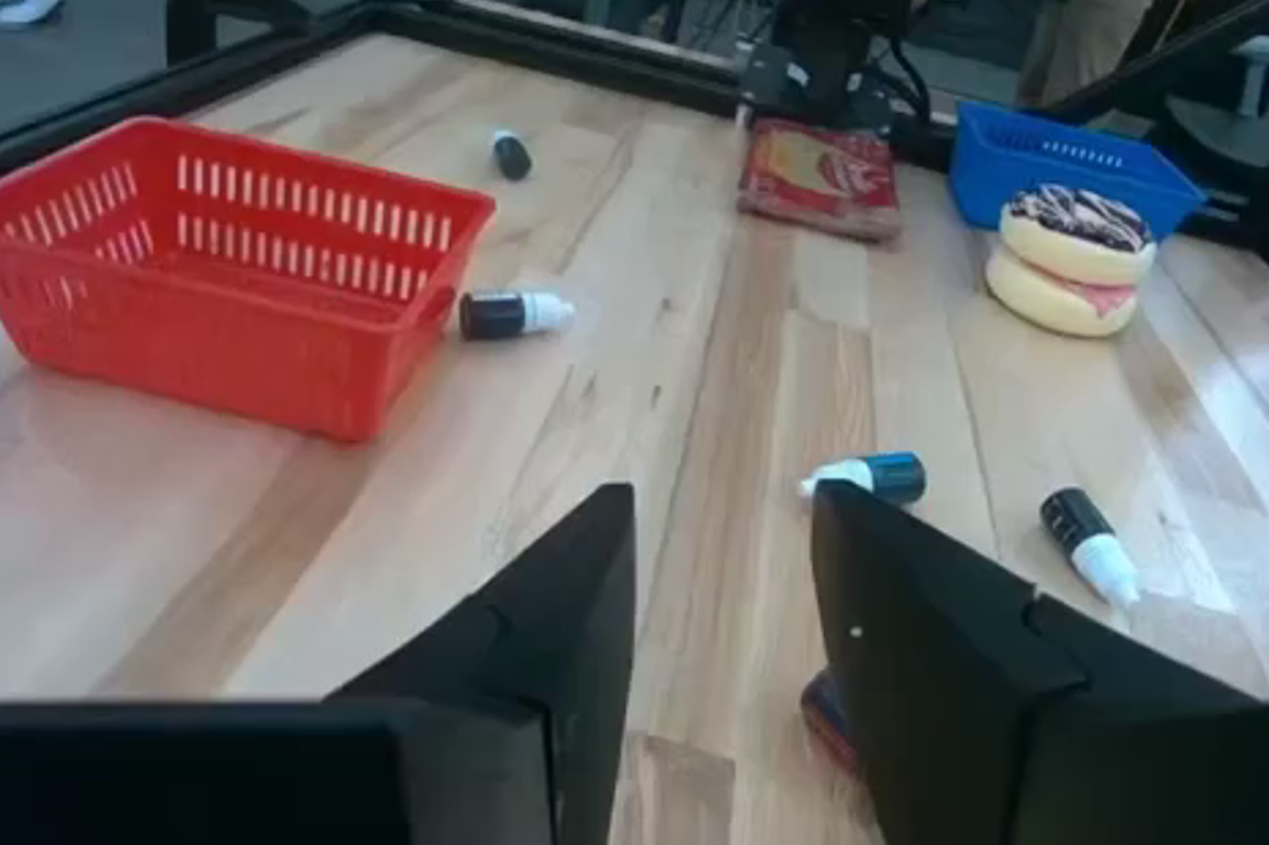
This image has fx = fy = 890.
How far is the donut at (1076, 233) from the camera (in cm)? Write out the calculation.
Physical span ~ 8.0 cm
Edge pixels: (1006, 211), (1154, 261)
Span in pixels = sqrt((1154 - 1006)**2 + (261 - 211)**2) = 156 px
Depth = focal length * physical span / span in pixels = 890 * 8.0 / 156 = 45.6 cm
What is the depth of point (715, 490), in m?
0.326
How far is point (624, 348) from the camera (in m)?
0.393
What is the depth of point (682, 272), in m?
0.467
